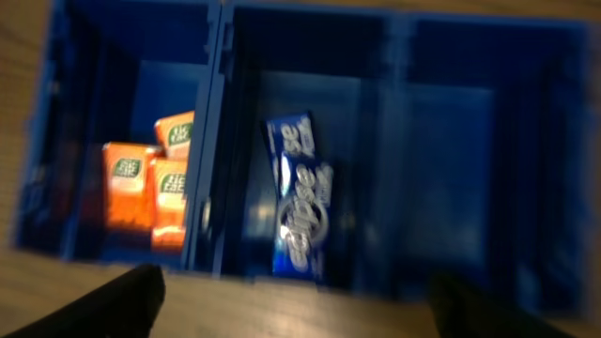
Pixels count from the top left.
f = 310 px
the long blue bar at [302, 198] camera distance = 19.2 centimeters
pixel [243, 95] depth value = 20.8 centimeters
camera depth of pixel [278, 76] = 24.6 centimeters
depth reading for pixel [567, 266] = 15.5 centimeters
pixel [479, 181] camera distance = 23.4 centimeters
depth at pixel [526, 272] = 18.1 centimeters
